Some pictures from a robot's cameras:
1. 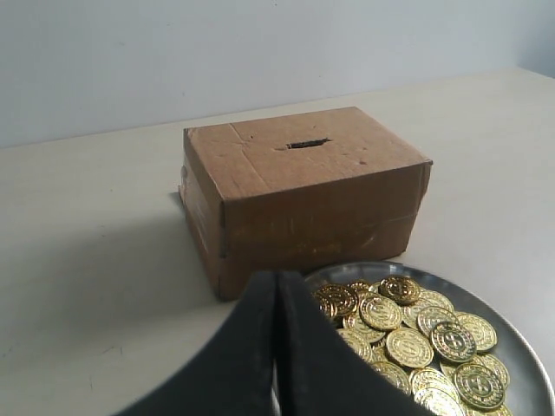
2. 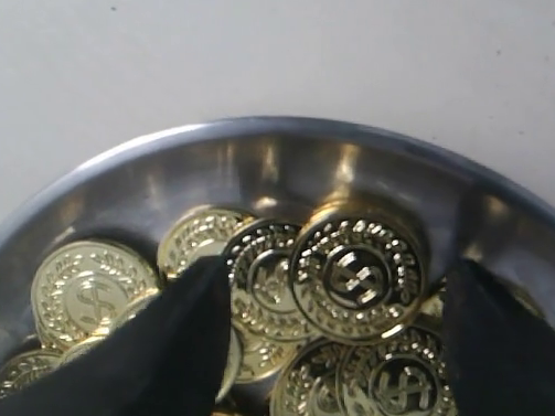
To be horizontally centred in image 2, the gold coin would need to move right.
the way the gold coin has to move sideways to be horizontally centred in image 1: left.
